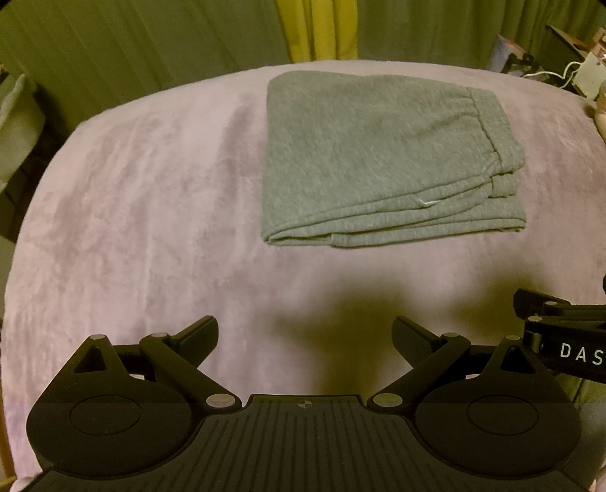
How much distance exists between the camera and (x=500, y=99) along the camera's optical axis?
16.08 inches

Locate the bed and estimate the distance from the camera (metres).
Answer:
(132, 227), 0.360 metres

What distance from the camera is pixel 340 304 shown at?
308 millimetres

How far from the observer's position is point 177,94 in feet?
1.578

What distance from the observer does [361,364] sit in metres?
0.284

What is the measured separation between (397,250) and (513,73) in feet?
3.547

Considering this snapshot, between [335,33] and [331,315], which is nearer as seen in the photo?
[331,315]

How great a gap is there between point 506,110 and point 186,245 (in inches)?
23.56

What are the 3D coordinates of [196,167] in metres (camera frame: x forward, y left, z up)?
(0.381, 0.171, 0.124)

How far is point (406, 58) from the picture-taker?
1.045m

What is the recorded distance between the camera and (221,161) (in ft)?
1.229

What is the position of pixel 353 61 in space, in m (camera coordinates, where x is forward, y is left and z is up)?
(0.499, -0.087, 0.405)

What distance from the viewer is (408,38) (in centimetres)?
94.1

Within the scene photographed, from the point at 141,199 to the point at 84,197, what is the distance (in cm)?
16.5

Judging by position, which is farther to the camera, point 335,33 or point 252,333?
point 335,33

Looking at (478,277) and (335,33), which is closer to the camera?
(478,277)

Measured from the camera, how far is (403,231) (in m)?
0.314

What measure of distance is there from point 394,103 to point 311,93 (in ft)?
0.363
